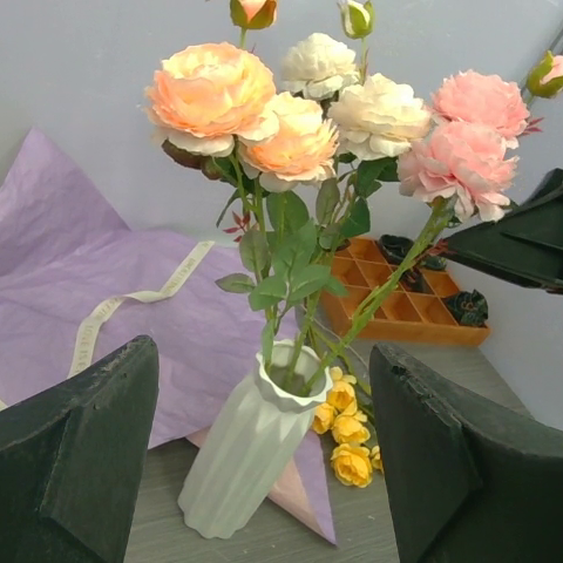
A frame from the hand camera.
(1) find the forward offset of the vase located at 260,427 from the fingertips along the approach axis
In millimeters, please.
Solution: 101mm.
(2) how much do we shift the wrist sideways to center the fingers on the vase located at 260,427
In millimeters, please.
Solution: Left: 5mm.
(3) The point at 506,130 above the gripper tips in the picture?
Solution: Yes.
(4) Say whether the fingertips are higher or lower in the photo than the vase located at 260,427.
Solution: Higher.
